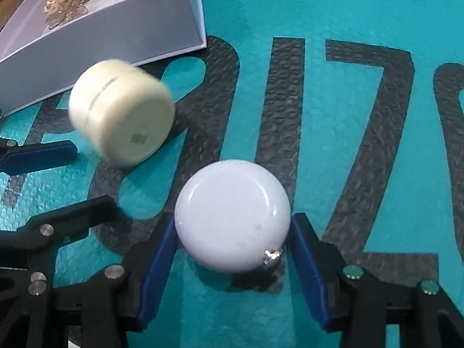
Depth-wise, of the round white case at (232,218) and the jar at (121,117), the nearer is the round white case.
Edge to edge, the round white case at (232,218) spans 49 mm.
Measured in 3D, the distance from the teal mat at (389,54) to the jar at (121,117) is 192 mm.
The camera sees the teal mat at (389,54) at a depth of 178 mm.
